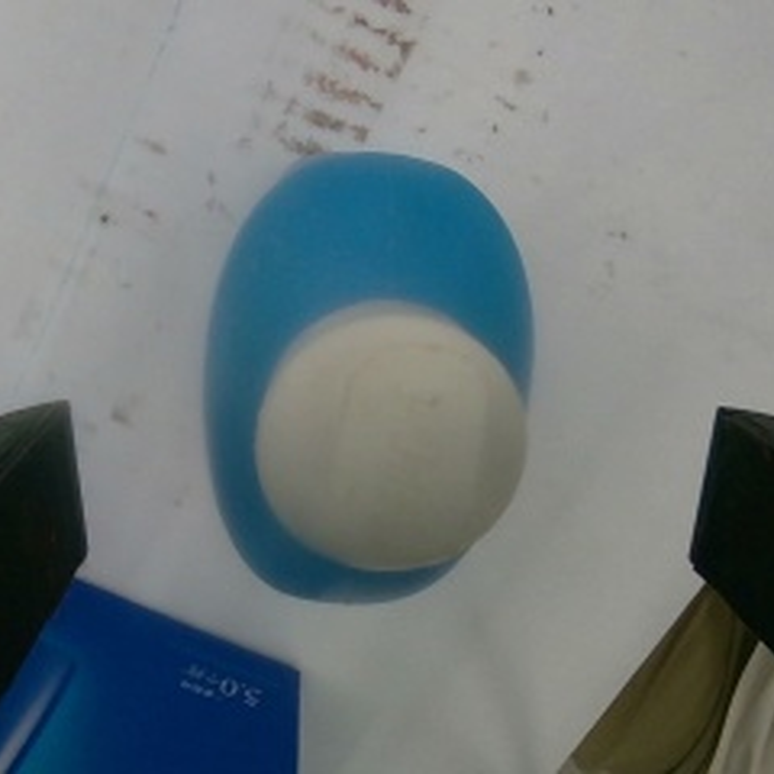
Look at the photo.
[request] how far away is the cap from the camera in this shot
Tell me briefly.
[reply] About 7.2 centimetres from the camera.
[request] Confirm or deny: the cap is wider than 1.2 centimetres.
[reply] yes
